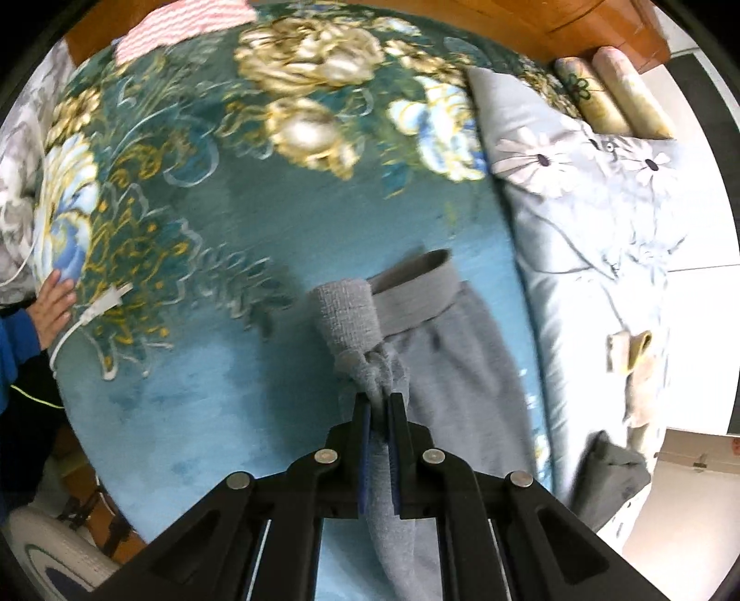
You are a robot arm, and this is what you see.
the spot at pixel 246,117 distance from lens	22.3 centimetres.
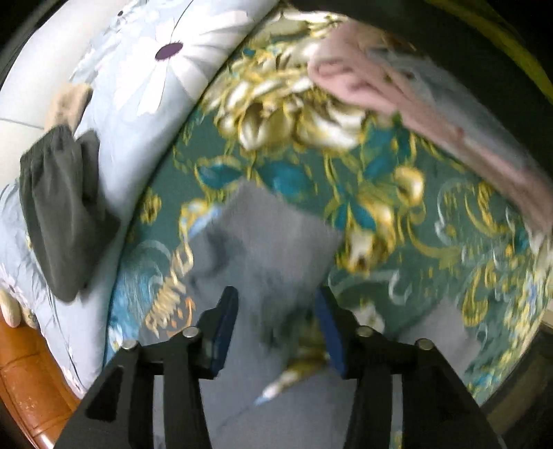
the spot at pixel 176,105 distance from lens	21.0 centimetres.
